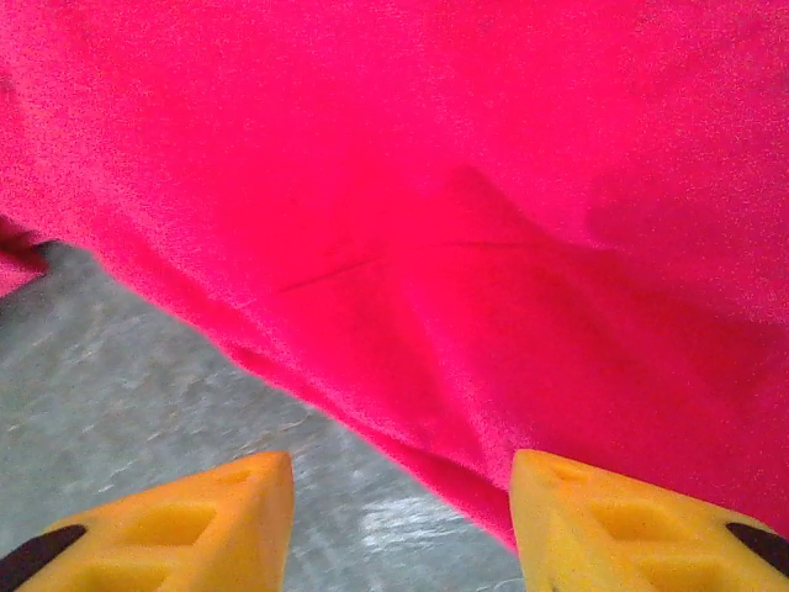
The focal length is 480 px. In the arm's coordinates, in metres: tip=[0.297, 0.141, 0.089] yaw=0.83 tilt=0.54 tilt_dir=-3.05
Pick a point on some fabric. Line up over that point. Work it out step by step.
Fabric: pixel (286, 157)
Where the gripper would land: (489, 377)
Error right in the image ~ -0.049 m
Error up in the image ~ 0.068 m
Image right, in the arm's axes = (cos(yaw), sin(yaw)) = (cos(0.83), sin(0.83)) = (0.675, 0.738)
Image up, in the arm's axes = (-sin(yaw), cos(yaw)) = (-0.738, 0.675)
Move = error right * image right + error up * image up = -0.049 * (0.675, 0.738) + 0.068 * (-0.738, 0.675) = (-0.083, 0.010) m
Target = tip + move = (0.297, 0.141) + (-0.083, 0.010) = (0.214, 0.151) m
Length of the move = sqrt((-0.083)**2 + 0.010**2) = 0.084 m
Lined up already (within 0.02 m)? 0.084 >= 0.02, so no
